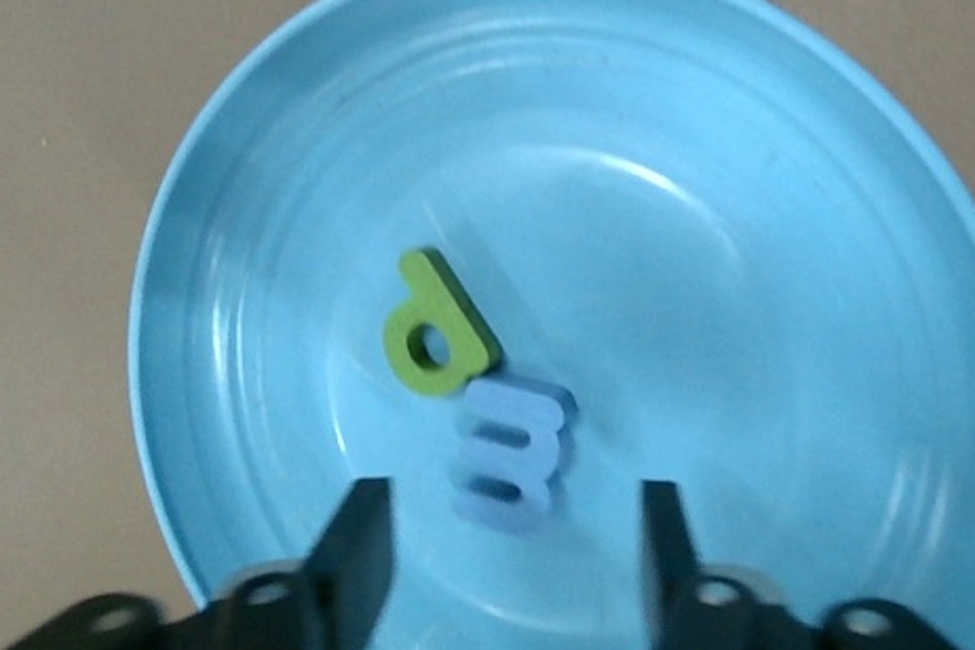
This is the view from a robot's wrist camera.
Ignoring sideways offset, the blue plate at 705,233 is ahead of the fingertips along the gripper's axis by 1.7 cm.
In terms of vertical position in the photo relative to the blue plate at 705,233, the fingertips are further down.
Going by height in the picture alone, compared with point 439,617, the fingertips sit higher.
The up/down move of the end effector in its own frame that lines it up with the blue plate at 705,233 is 6.3 cm up.
